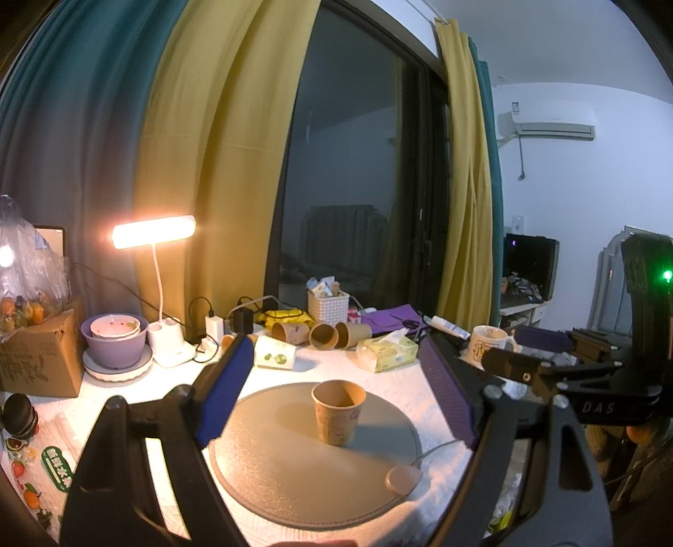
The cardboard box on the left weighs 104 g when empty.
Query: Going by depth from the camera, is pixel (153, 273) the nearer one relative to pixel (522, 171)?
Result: yes
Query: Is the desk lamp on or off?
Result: Switched on
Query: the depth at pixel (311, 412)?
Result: 38.5 cm
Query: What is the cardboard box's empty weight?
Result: 104 g
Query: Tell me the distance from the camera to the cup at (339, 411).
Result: 28.9 cm
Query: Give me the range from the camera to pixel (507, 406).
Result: 6.5 cm
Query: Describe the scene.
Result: A table with a white cover stands by a dark window with yellow and teal curtains, and a paper cup sits on a round mat in the middle. Around it are a glowing lamp, stacked bowls, a cardboard box, a pack of tissues and more paper cups lying on their sides. Black gripper arms with dark blue pads reach in from the front and the right.
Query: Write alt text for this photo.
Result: Black grippers around a paper cup on a round mat, on a lamplit table beside a curtained window.
